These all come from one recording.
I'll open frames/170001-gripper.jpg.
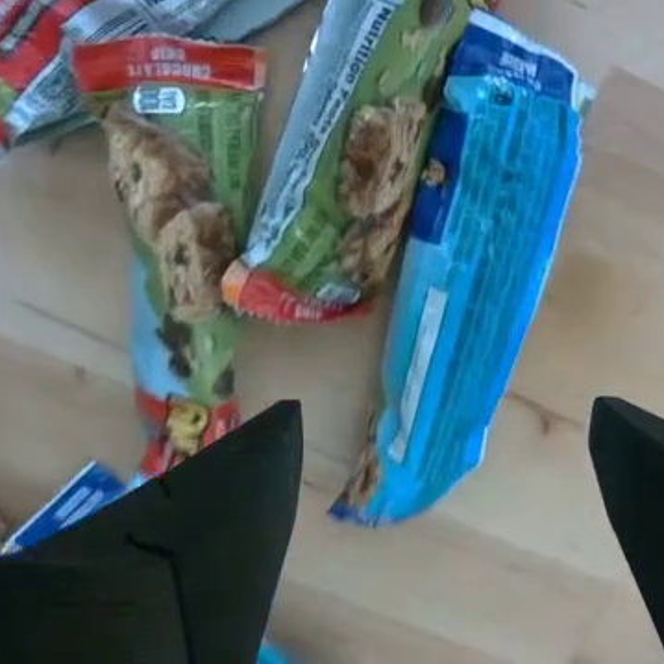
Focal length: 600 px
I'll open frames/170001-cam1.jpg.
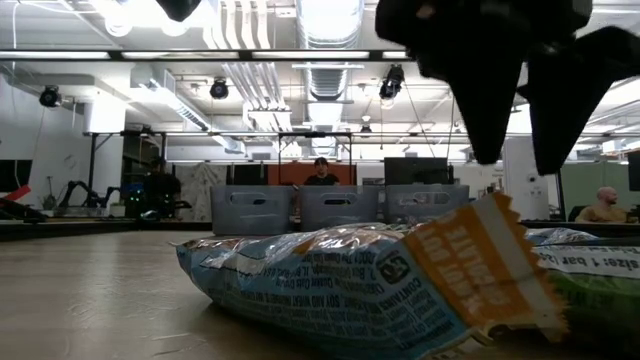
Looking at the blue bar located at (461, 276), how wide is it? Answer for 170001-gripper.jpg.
about 3.4 cm

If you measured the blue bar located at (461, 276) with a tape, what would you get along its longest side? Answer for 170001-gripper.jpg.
about 12.1 cm

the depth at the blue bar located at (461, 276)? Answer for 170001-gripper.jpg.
about 13.9 cm

